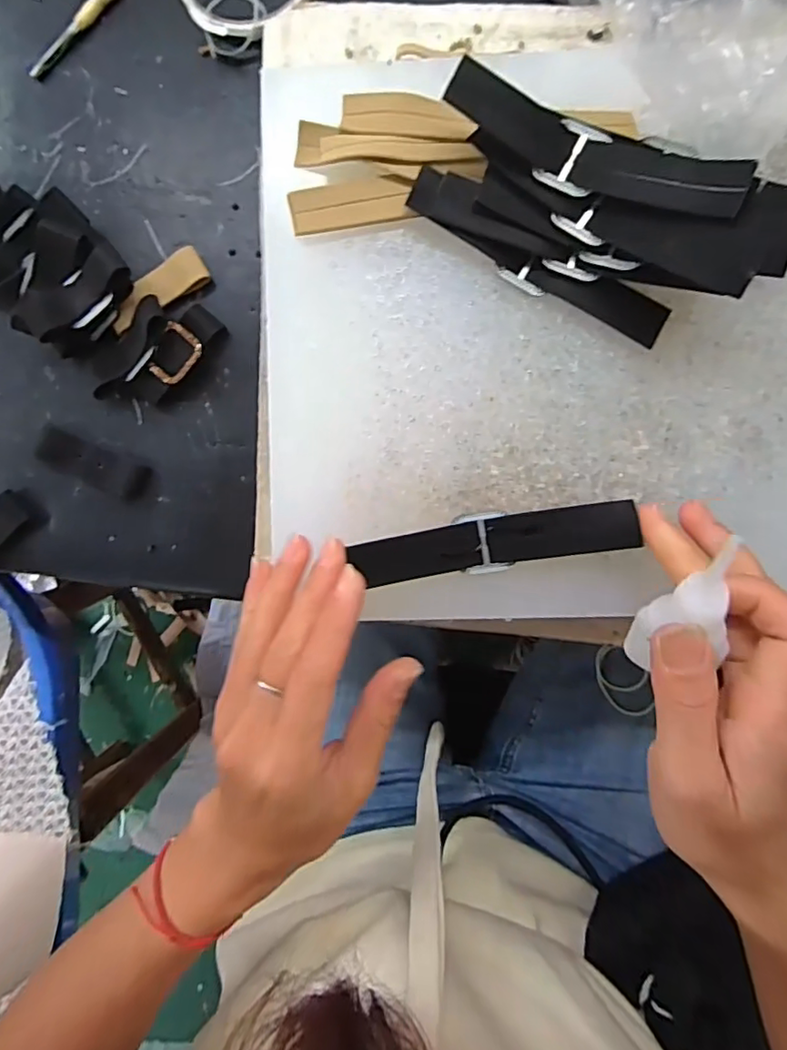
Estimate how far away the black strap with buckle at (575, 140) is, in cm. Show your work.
Edges: (444, 95), (743, 205)
Actual size ≈ 13.1 cm
Size in pixels = √((743 − 444)² + (205 − 95)²) = 319 px
Focal length ≈ 560 px
Depth = focal length × actual size ÷ size in pixels = 560 × 13.1 ÷ 319 = 23.0 cm
